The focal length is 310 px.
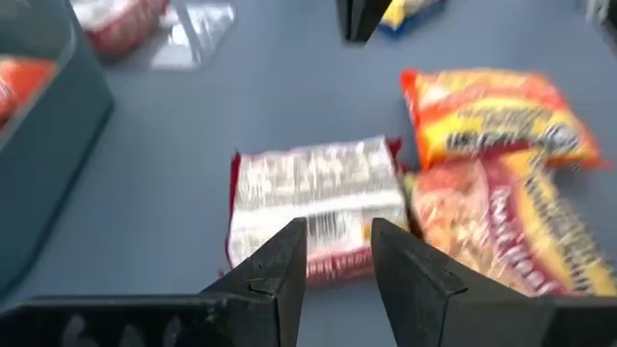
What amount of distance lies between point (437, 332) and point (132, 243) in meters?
0.225

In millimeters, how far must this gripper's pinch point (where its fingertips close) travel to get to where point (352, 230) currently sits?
78

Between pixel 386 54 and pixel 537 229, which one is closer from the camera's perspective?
pixel 537 229

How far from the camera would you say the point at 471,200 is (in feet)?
0.595

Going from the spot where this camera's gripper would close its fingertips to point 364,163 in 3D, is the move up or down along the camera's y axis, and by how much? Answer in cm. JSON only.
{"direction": "up", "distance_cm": 2.8}

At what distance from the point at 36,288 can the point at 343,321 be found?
0.674 ft

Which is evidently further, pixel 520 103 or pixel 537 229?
pixel 520 103

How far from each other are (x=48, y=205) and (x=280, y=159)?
175mm

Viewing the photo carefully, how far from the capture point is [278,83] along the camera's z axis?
329mm

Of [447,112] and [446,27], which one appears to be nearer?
[447,112]

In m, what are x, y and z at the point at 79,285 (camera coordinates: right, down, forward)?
(-0.156, 0.074, 0.208)

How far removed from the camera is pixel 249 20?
0.410 metres

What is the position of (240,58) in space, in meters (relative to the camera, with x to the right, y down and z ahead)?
(-0.082, -0.136, 0.360)

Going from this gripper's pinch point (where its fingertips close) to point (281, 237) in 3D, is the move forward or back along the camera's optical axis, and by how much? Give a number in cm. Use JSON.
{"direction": "back", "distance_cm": 2.2}

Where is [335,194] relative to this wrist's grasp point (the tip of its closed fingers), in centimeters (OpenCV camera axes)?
(0.5, -0.7, 9.4)

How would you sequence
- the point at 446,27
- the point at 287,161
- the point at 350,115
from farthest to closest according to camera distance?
the point at 446,27, the point at 350,115, the point at 287,161

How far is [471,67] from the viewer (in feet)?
1.084

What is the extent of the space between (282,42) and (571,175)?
317mm

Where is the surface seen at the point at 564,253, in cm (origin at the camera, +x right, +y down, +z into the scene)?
(13.1, 4.0, 16.0)

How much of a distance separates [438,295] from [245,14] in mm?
446

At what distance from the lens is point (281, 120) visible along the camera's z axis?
0.296 meters

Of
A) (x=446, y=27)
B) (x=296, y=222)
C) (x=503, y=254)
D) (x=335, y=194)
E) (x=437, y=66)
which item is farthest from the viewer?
(x=446, y=27)

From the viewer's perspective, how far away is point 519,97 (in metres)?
0.241

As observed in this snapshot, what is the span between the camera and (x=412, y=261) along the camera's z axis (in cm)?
7.3

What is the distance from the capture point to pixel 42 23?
0.287 metres

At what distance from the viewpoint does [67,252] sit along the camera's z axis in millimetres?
222

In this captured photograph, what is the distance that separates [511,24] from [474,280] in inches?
16.83
